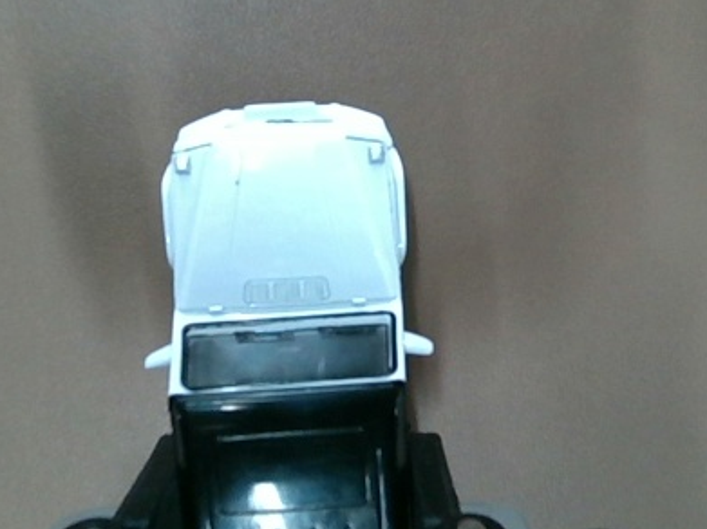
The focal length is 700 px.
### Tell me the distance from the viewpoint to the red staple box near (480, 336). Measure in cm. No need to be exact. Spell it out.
Not in the image

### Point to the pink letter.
Not found

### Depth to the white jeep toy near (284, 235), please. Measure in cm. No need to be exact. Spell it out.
Fourteen centimetres

